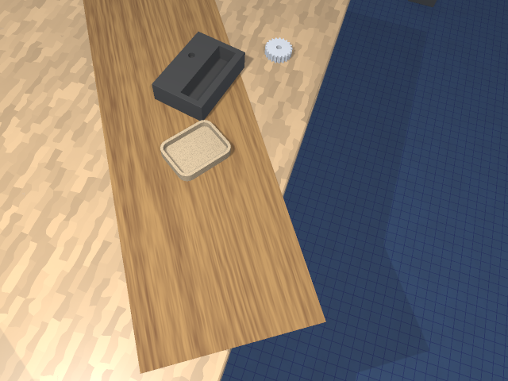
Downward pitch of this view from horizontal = 61 deg
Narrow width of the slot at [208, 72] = 2.7 centimetres
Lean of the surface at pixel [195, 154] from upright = 90 deg
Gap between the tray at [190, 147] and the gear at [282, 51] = 14.9 centimetres
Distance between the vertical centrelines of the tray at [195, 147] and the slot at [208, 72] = 11.1 centimetres
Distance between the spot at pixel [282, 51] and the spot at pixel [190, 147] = 20.8 centimetres
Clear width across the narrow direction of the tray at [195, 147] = 5.4 centimetres
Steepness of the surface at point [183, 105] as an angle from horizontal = 90 deg
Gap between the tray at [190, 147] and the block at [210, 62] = 0.6 centimetres
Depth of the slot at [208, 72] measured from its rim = 2.4 centimetres
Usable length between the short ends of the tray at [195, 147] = 7.0 centimetres
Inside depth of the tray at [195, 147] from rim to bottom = 0.9 centimetres
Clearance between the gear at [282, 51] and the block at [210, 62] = 3.9 centimetres
